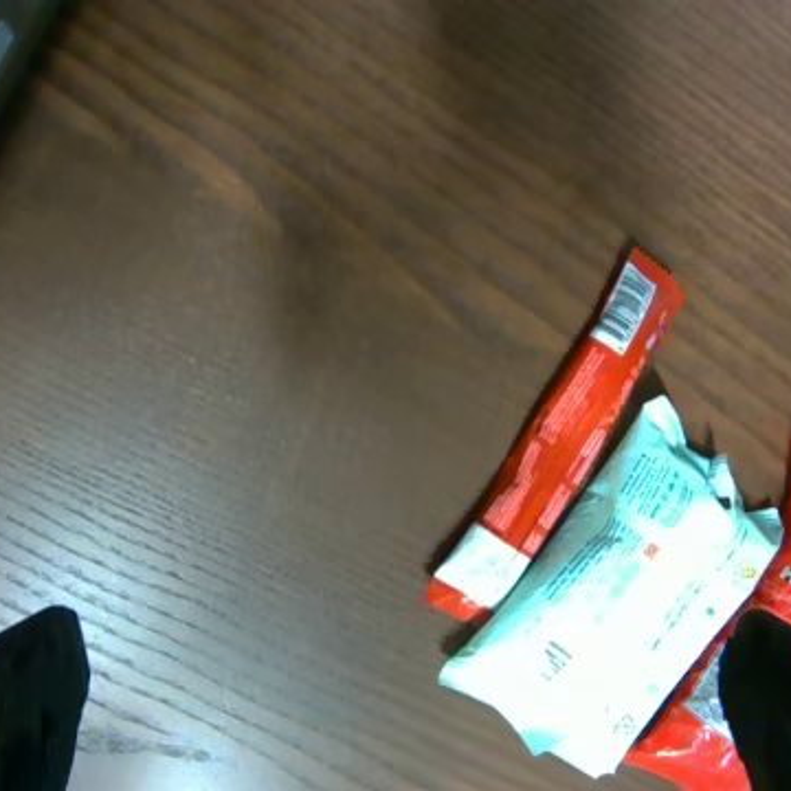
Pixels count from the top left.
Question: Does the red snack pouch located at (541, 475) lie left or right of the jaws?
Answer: Right.

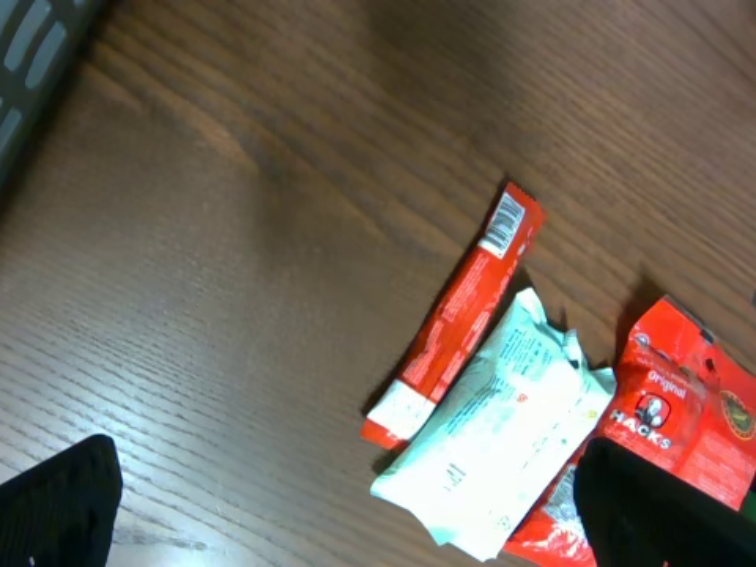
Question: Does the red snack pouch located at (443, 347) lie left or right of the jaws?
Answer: Right.

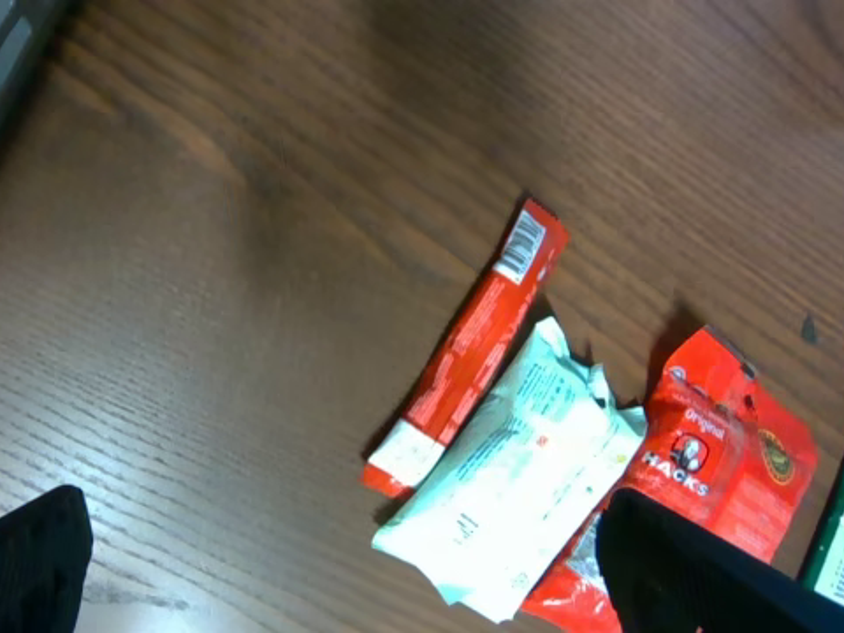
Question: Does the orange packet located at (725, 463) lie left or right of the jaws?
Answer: Right.

